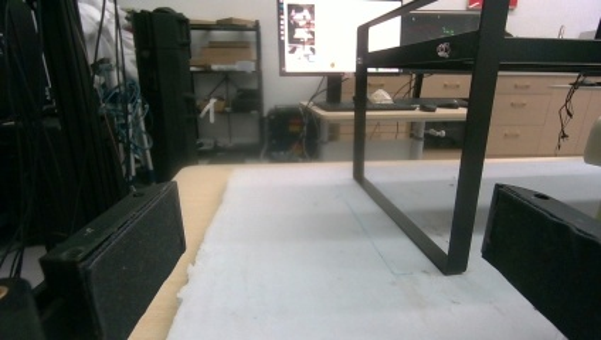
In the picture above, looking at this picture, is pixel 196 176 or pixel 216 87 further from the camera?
pixel 216 87

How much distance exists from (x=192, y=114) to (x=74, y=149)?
3.497 ft

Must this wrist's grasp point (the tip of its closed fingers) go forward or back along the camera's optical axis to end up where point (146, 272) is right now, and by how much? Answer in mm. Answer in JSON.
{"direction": "back", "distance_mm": 41}

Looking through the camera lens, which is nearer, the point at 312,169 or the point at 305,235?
the point at 305,235

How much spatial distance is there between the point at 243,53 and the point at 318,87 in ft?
2.52

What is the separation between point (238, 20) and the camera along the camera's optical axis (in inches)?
103.04

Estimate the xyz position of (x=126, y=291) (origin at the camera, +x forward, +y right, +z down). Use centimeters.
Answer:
(6.4, -3.7, 2.5)

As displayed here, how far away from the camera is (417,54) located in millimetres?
218

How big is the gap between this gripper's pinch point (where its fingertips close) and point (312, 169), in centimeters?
35.0

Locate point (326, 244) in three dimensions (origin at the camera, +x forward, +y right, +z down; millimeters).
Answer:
(248, 21, 59)

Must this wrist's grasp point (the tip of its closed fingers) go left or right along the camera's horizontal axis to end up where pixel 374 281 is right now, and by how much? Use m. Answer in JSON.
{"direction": "right", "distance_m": 0.039}

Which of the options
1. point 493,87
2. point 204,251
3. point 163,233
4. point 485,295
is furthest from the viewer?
point 204,251

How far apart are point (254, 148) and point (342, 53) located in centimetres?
172.1

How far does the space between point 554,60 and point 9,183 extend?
6.479ft

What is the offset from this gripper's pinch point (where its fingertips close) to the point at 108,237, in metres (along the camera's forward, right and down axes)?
(-0.052, -0.048, 0.006)

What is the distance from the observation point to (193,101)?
2.29 metres

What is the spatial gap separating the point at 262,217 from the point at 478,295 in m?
0.18

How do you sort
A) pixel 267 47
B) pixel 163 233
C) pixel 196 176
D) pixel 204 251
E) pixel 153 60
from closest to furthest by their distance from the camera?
pixel 163 233 < pixel 204 251 < pixel 196 176 < pixel 153 60 < pixel 267 47

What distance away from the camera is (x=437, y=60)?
194mm

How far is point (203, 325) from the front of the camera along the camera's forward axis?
0.17m

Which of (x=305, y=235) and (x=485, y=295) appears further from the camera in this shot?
(x=305, y=235)

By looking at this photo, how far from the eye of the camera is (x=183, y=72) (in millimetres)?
2121

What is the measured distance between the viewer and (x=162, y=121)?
2093mm

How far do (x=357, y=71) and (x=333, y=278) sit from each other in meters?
0.25

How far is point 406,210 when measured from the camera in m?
0.30

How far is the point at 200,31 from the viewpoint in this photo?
2.88 m

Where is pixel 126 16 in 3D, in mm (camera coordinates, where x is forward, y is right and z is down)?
(2405, -1370, -1217)
